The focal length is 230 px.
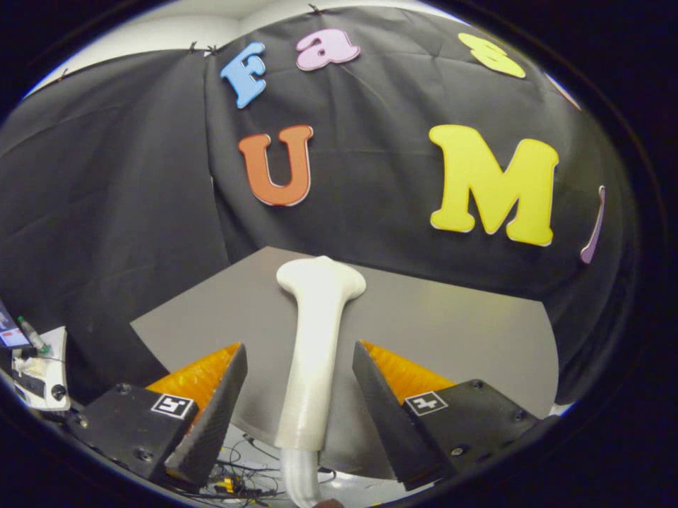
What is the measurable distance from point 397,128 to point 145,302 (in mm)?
1012

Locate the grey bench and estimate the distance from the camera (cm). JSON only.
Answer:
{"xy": [443, 332], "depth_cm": 19.1}

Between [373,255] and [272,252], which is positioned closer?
[272,252]

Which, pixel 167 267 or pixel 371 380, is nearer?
pixel 371 380

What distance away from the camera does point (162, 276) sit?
62.7 centimetres

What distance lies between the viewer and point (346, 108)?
49.4cm

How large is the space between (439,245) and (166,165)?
904 millimetres

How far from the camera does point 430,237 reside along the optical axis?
0.598m

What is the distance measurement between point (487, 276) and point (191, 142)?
1.101m

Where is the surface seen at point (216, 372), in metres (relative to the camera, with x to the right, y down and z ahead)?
(-0.064, 0.075, 0.094)

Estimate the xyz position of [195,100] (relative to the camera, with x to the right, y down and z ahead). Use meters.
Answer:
(-0.489, -0.671, 0.515)

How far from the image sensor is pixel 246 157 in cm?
67.1

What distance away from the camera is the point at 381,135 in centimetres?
50.8

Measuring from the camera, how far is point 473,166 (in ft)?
1.489

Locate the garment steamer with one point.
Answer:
[315, 353]

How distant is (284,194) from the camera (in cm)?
69.4

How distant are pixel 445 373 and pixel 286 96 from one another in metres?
0.798

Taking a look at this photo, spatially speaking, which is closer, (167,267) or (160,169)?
(160,169)

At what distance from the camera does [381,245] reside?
26.22 inches
